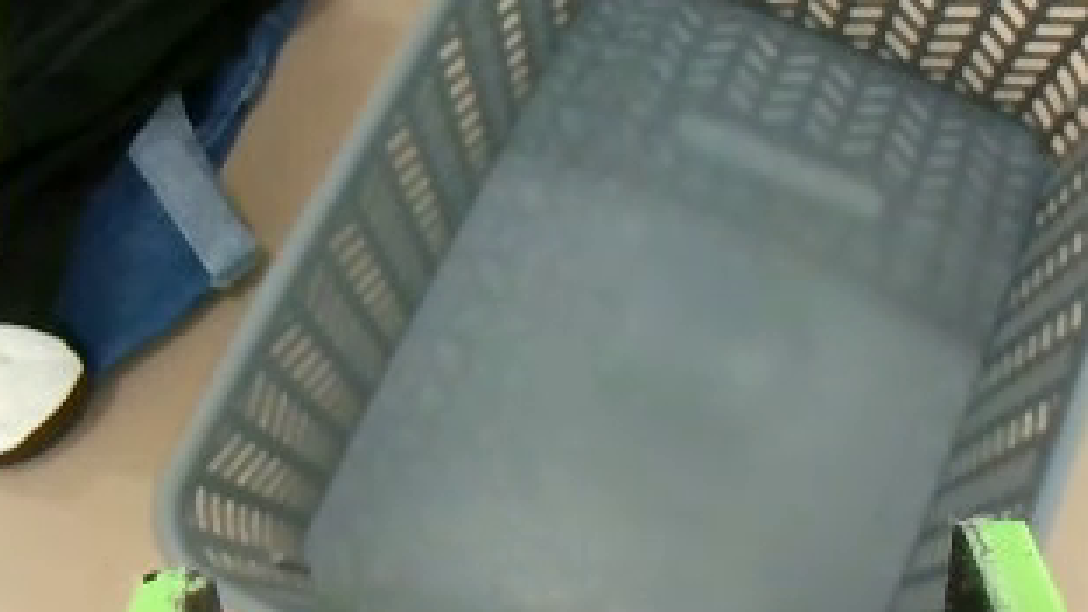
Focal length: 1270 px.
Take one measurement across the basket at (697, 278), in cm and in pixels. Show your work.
True size ≈ 21.8 cm
Edge pixels: (349, 149), (1070, 447)
Size in the image = √((1070 - 349)² + (447 - 149)²) = 780 px
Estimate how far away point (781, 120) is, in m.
0.495
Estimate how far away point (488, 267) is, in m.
0.470
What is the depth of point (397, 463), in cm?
44.3
